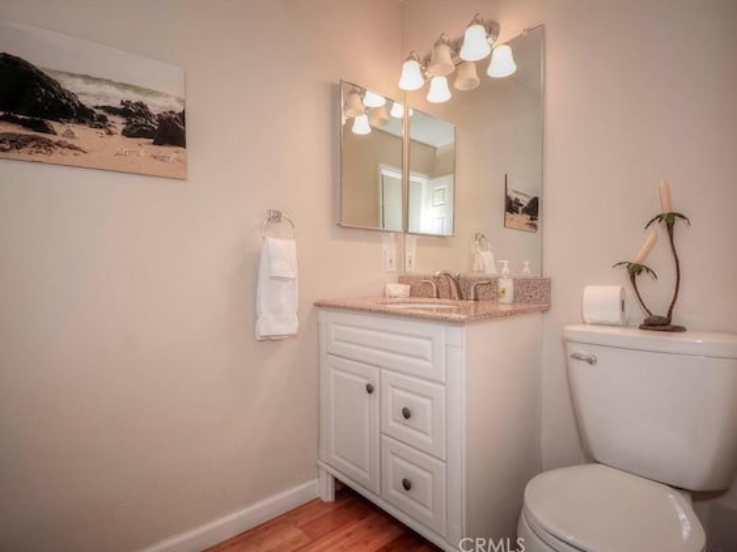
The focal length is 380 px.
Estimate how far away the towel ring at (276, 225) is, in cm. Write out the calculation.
Edges: (262, 225), (294, 225)
Actual size ≈ 13.4 cm
Apparent size = 294 - 262 = 32 px
Depth = focal length · actual size / apparent size = 380 · 13.4 / 32 = 159.1 cm
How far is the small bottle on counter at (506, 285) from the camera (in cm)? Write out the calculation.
Edges: (505, 260), (505, 304)
Actual size ≈ 18.0 cm
Apparent size = 304 - 260 = 44 px
Depth = focal length · actual size / apparent size = 380 · 18.0 / 44 = 155.5 cm
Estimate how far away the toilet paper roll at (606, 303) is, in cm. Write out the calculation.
Edges: (581, 305), (625, 305)
Actual size ≈ 14.4 cm
Apparent size = 625 - 581 = 44 px
Depth = focal length · actual size / apparent size = 380 · 14.4 / 44 = 124.4 cm
